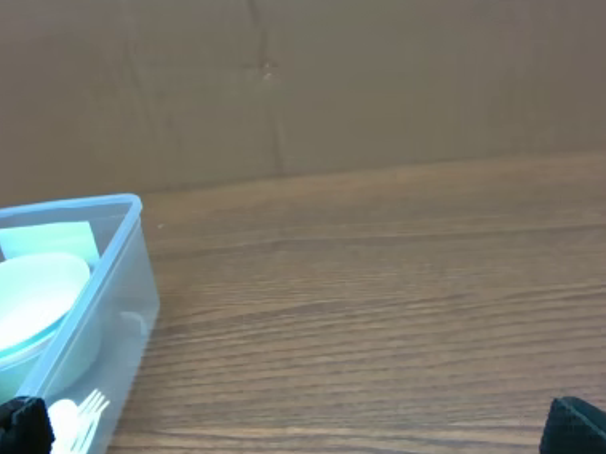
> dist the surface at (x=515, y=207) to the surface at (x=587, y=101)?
Around 16.8 centimeters.
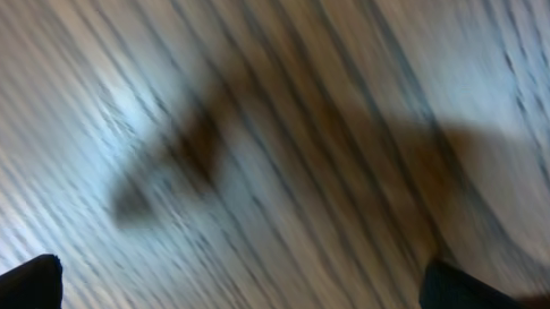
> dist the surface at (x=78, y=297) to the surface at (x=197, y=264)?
Around 4.9 centimeters.
